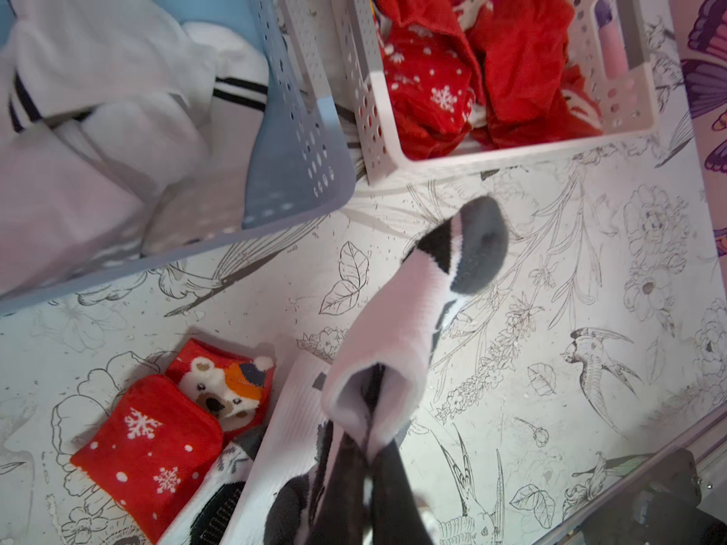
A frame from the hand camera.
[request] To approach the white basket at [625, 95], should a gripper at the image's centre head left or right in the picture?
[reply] right
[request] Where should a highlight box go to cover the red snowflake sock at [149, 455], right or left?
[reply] left
